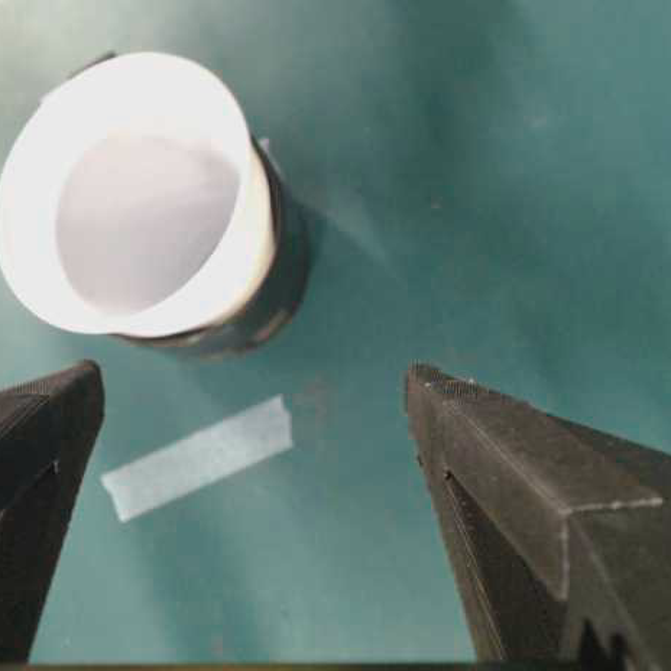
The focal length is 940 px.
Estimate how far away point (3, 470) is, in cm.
11.3
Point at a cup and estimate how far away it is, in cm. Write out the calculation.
Pixel: (145, 224)
Endpoints: (2, 172), (297, 225)
Size in the image = √((297 - 2)² + (225 - 172)²) = 300 px
Real size ≈ 9.0 cm
Distance from the camera = focal length × real size / size in the image = 940 × 9.0 / 300 = 28.2 cm
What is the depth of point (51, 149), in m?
0.275
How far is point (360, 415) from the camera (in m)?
0.324
